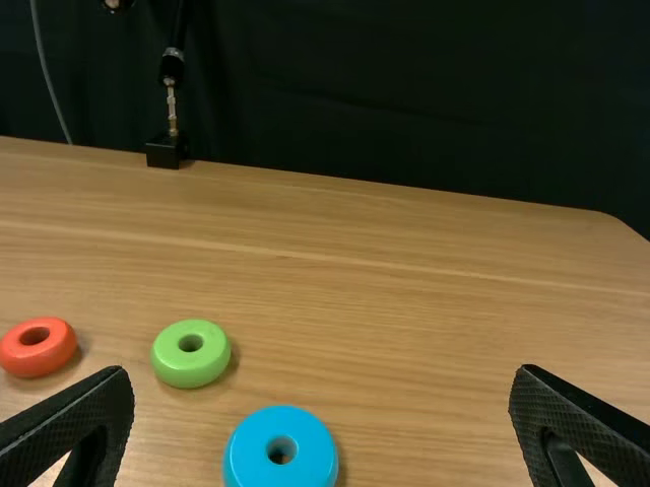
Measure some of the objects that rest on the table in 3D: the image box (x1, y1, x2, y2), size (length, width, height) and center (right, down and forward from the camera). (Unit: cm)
green ring: [150, 319, 231, 389], [5.1, 4.6, 2.1], [-9.2, 8.0, 27.3] cm

